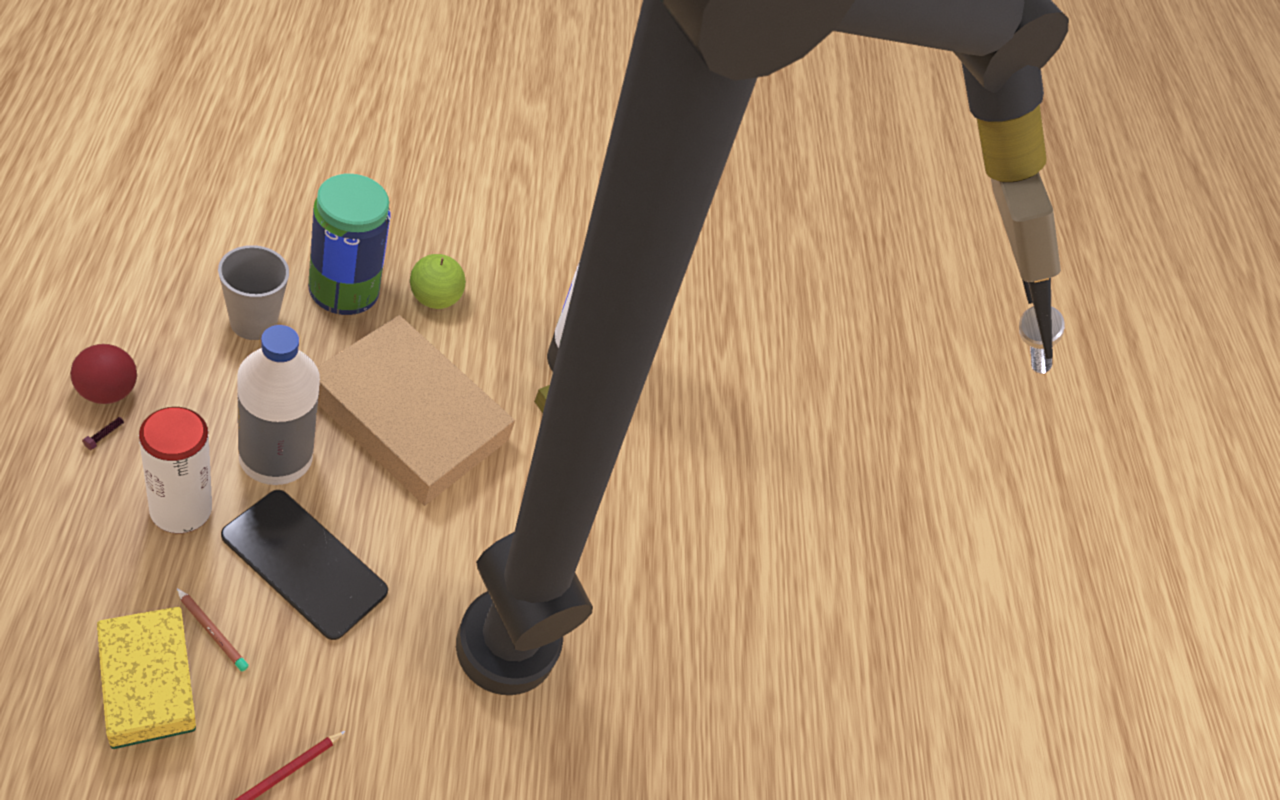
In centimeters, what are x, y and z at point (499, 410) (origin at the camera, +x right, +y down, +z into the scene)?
(-14.3, 1.1, 112.5)

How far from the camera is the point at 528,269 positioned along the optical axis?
1.299 metres

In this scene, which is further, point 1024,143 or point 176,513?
point 176,513

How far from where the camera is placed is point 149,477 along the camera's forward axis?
0.927 meters

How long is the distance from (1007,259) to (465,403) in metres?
0.854

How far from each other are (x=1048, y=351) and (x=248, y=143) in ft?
2.999

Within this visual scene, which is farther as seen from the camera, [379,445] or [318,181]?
[318,181]

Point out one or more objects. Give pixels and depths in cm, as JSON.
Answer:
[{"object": "can", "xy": [176, 468], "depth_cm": 90.7}, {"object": "box", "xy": [411, 408], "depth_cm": 109.6}]

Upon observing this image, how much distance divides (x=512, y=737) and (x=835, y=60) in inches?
47.16

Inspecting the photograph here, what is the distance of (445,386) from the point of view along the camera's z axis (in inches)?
44.21

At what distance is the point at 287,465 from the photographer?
103.0 cm

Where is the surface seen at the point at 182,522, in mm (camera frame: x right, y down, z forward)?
(-406, 109, 979)

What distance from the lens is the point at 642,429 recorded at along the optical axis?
1.212 m

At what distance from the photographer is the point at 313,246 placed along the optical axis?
3.682 ft

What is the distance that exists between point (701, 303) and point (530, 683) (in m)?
0.547

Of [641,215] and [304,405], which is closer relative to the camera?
[641,215]

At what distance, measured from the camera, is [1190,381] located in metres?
1.524

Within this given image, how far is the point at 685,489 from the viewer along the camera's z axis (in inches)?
46.54
